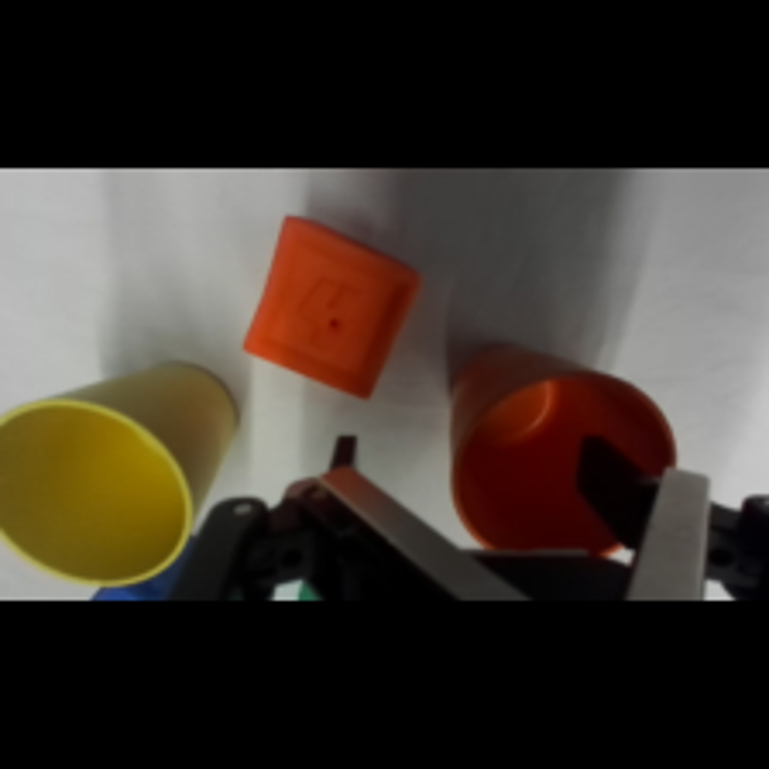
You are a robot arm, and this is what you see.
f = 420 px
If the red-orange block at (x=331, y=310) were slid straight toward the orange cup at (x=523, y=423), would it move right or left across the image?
Right
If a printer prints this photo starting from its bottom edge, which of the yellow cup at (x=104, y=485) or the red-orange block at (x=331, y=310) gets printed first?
The yellow cup
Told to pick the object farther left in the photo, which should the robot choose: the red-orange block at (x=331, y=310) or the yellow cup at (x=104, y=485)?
The yellow cup
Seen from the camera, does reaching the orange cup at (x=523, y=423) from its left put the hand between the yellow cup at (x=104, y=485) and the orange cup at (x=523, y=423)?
Yes
